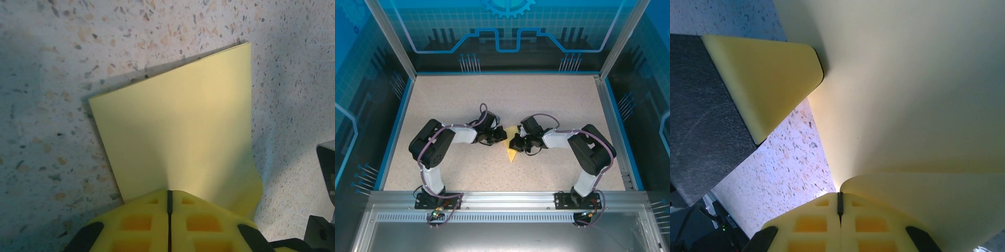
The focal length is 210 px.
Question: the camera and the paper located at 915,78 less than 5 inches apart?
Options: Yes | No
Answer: Yes

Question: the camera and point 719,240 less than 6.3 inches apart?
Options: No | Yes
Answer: No

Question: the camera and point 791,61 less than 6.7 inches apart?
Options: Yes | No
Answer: Yes

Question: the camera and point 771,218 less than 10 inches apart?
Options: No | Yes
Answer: Yes

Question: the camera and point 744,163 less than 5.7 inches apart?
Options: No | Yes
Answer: No

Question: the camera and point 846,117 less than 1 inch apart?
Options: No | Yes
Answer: No

